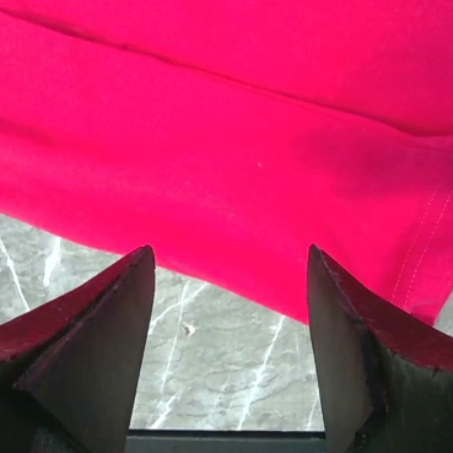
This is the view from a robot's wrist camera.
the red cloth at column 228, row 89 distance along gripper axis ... 89 millimeters
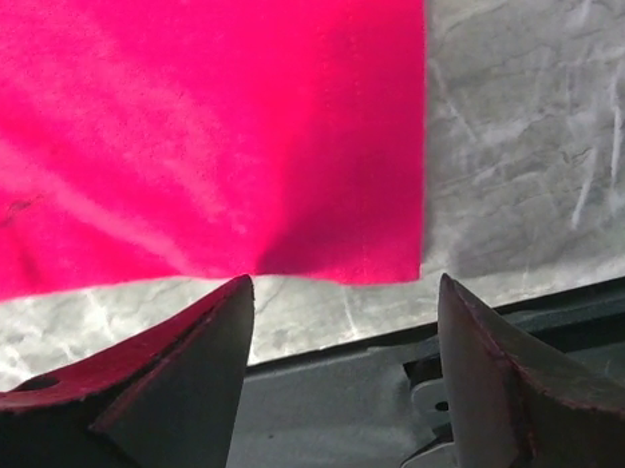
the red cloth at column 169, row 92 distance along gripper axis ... 21 millimeters
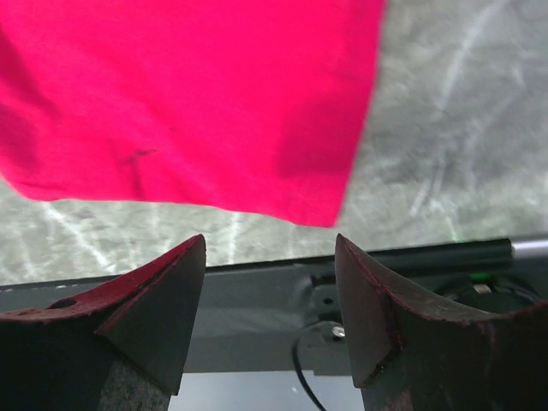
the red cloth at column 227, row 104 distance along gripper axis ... 59 millimeters
